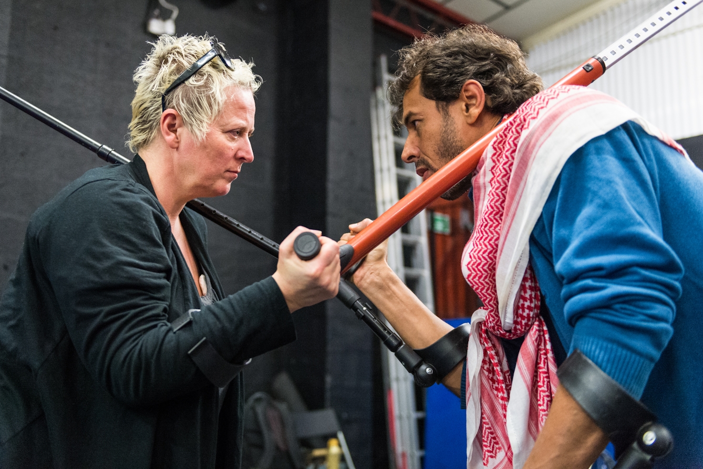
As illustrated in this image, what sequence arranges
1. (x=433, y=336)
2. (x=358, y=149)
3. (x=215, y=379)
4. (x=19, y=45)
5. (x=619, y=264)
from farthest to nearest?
1. (x=358, y=149)
2. (x=19, y=45)
3. (x=433, y=336)
4. (x=215, y=379)
5. (x=619, y=264)

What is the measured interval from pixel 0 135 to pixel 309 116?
194 centimetres

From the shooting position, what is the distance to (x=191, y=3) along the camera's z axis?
372cm

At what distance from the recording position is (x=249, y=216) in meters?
3.85

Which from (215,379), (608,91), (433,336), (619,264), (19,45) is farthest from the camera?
(608,91)

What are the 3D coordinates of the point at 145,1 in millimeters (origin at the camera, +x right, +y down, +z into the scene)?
(-1307, -1473, 3479)

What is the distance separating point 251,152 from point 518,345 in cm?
79

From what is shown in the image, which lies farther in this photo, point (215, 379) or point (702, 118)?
point (702, 118)

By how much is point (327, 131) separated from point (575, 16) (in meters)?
3.35

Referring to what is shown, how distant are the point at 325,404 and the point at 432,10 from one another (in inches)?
155

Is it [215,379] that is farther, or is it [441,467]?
[441,467]

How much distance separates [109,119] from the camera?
3.22 metres

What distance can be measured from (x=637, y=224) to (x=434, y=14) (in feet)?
17.1

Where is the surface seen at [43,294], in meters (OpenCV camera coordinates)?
(-0.58, 0.11, 1.03)

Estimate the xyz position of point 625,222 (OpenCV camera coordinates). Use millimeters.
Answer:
(376, -16, 754)

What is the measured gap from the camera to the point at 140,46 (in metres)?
3.40

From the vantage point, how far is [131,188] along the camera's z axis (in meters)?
1.05

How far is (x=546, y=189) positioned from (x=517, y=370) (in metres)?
0.34

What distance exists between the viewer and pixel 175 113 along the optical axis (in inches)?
49.9

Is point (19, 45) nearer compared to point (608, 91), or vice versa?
point (19, 45)

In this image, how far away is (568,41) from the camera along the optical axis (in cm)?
555

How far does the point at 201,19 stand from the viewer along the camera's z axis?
3752 millimetres

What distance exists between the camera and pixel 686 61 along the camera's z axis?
4.74m
